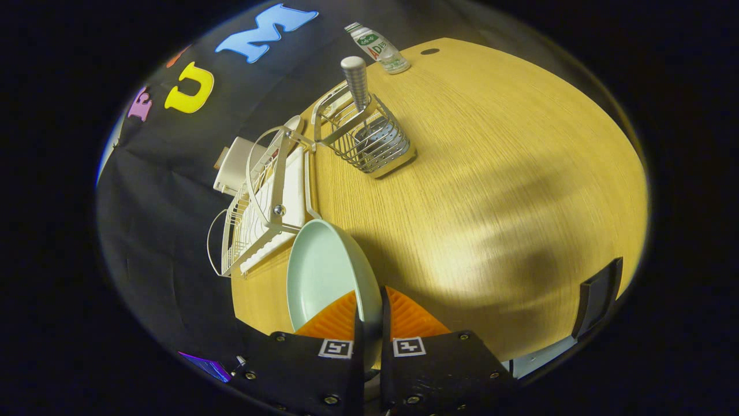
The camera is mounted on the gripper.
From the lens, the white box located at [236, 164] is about 48 centimetres away.
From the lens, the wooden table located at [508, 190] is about 14 centimetres away.
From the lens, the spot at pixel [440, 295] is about 15 centimetres away.
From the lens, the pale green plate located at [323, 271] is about 21 centimetres away.
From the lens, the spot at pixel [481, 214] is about 15 centimetres away.
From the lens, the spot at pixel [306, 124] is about 48 centimetres away.
